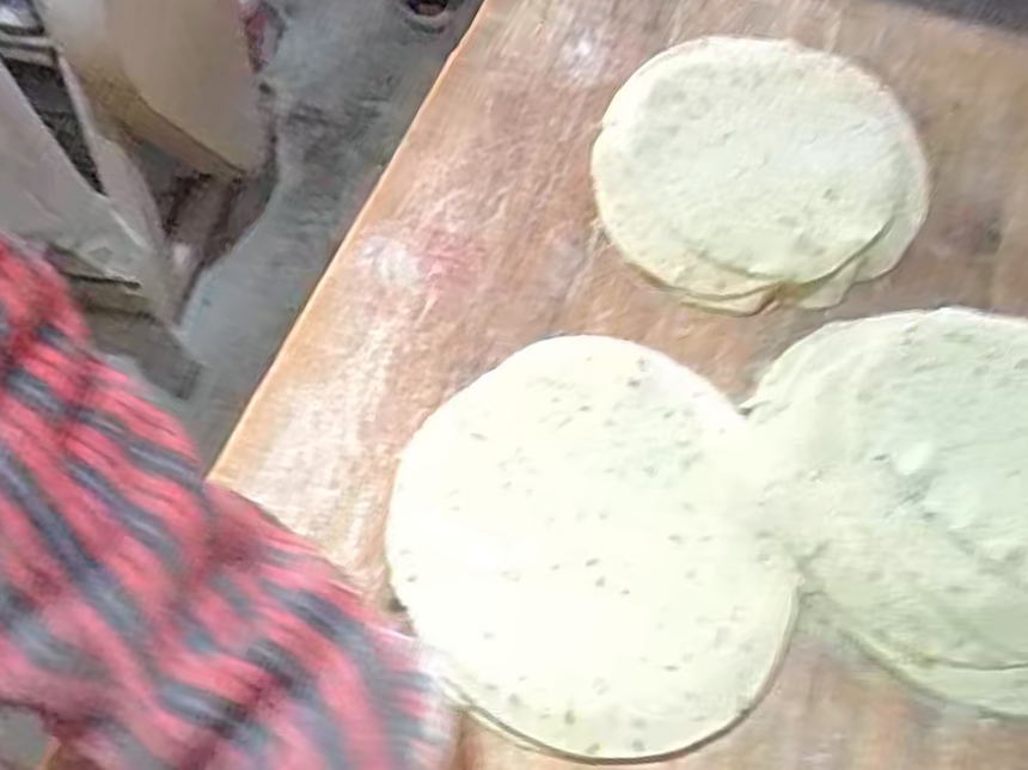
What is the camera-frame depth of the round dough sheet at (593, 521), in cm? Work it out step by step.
Edges: (593, 334), (593, 761)
Physical size across the view: about 17.3 cm
Size in pixels = 761 - 334 = 427 px
Focal length: about 940 px
Distance = focal length * physical size / size in pixels = 940 * 17.3 / 427 = 38.1 cm
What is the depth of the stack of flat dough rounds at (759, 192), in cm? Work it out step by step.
Edges: (589, 173), (929, 173)
Physical size across the view: about 17.1 cm
Size in pixels = 929 - 589 = 340 px
Distance = focal length * physical size / size in pixels = 940 * 17.1 / 340 = 47.3 cm
